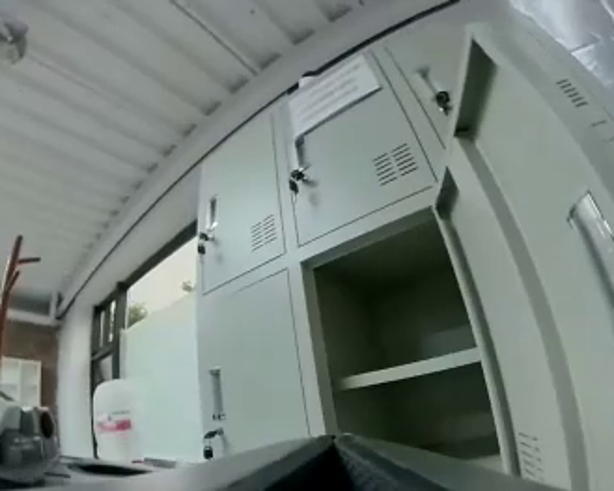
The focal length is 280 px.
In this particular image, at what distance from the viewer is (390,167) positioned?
0.458m

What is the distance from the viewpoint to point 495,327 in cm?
27.4

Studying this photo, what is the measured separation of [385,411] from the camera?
569 millimetres

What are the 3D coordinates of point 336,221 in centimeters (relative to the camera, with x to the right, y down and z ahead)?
(5.0, -4.2, 48.3)

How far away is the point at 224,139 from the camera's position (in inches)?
70.80

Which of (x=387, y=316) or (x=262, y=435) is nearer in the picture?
(x=262, y=435)

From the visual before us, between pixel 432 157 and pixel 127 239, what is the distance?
8.775 ft

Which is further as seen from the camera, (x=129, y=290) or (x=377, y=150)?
(x=129, y=290)

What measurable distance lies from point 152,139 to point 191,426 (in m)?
1.989

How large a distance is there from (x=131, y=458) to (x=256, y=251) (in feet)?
4.566

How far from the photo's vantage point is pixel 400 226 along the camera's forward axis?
0.427m

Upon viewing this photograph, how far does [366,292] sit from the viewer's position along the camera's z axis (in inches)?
27.70

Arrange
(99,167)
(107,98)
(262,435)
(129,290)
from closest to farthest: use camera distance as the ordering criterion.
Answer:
(262,435) → (107,98) → (99,167) → (129,290)

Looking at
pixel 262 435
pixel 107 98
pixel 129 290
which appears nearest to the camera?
pixel 262 435

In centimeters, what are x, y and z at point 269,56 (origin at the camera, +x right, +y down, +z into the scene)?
(-23.3, -111.1, 157.2)

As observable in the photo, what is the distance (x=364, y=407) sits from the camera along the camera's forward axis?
48.9 centimetres

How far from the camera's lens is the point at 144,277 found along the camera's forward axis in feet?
8.995

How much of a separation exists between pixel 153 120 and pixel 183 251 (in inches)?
41.81

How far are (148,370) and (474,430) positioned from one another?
245.6 centimetres

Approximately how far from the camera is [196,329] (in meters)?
0.621

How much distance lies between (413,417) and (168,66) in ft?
6.759

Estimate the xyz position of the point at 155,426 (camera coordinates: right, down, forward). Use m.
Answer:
(-1.243, 1.365, 1.824)

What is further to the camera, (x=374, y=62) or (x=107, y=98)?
(x=107, y=98)
